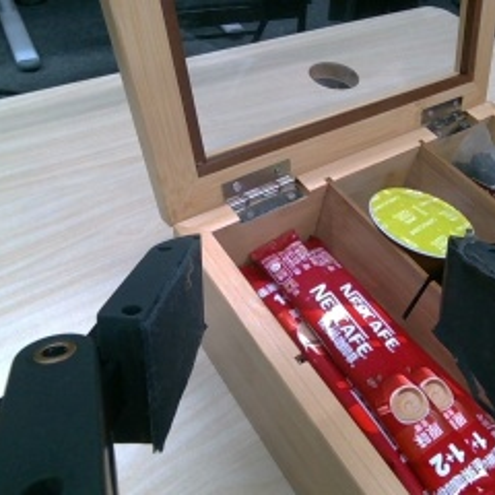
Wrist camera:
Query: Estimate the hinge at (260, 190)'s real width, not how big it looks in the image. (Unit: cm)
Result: 2 cm
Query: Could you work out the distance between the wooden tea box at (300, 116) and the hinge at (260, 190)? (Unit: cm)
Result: 4 cm
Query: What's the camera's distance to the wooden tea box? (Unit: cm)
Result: 22 cm
